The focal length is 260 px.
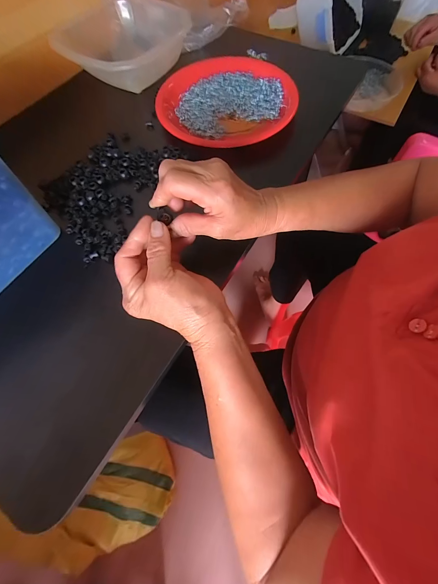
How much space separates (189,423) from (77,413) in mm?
196

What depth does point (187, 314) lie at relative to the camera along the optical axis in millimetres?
241

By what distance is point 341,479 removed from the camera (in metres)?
0.191

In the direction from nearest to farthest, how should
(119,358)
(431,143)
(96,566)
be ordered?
(119,358), (431,143), (96,566)

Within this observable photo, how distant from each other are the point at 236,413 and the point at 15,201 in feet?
1.027

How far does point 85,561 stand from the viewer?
821mm

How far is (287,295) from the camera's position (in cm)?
83.7

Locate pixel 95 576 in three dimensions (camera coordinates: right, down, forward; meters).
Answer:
(-0.337, 0.785, 0.868)

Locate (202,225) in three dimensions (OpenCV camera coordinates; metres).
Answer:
(-0.015, -0.068, 0.250)

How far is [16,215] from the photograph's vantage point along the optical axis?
0.296 metres

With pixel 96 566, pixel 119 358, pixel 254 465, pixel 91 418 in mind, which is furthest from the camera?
pixel 96 566

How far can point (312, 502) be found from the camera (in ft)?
0.857

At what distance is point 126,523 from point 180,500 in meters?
0.158

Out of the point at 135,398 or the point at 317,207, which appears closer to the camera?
the point at 317,207

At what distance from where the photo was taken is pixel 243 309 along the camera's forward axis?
97.4 cm

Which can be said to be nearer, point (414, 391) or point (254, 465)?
point (414, 391)

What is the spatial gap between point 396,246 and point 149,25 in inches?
23.43

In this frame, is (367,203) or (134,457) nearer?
(367,203)

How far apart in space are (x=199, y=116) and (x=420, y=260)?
1.281 ft

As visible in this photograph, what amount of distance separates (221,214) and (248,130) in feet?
0.809

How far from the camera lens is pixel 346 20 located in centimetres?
71.1

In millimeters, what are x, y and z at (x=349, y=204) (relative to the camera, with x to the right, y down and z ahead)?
(158, -107, 282)

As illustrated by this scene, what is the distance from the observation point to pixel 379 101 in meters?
0.626
